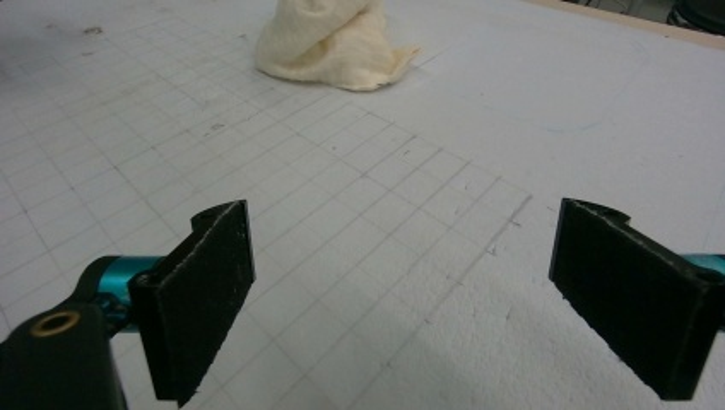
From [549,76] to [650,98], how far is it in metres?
0.067

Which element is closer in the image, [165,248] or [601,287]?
[601,287]

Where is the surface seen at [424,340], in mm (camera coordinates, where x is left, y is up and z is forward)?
(-24, -53, 144)

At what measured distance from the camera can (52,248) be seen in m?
0.180

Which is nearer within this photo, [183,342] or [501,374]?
[183,342]

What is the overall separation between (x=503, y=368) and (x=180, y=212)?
0.167 meters

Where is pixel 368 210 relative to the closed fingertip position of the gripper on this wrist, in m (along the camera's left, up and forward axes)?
(0.006, 0.003, 0.079)

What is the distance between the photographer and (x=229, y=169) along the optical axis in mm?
216

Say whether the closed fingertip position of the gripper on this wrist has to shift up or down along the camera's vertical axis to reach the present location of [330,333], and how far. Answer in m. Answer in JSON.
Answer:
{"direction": "down", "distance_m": 0.045}

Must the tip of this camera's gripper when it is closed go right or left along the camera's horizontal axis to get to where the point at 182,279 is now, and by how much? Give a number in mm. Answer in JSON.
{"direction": "left", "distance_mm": 42}

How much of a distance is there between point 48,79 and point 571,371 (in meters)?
0.404

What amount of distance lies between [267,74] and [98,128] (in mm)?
124

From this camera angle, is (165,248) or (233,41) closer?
(165,248)

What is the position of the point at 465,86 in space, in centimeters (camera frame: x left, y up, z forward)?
(-7.7, 8.7, 27.4)

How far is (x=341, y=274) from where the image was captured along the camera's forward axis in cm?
16.5

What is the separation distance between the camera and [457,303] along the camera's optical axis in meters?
0.154

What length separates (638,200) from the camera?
7.52 inches

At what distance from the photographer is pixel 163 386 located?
65 millimetres

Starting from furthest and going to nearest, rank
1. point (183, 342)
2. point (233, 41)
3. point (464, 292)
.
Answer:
point (233, 41), point (464, 292), point (183, 342)

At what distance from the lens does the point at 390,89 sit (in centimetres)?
27.3

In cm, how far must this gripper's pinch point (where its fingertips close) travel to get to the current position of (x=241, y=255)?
4.4

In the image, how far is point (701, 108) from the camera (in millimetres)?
247

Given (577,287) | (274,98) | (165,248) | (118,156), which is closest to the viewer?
(577,287)

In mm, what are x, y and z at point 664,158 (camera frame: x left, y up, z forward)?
(-175, 27, 214)

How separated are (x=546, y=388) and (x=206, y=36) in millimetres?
376

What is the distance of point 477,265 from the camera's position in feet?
0.546

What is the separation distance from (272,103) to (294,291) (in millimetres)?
154
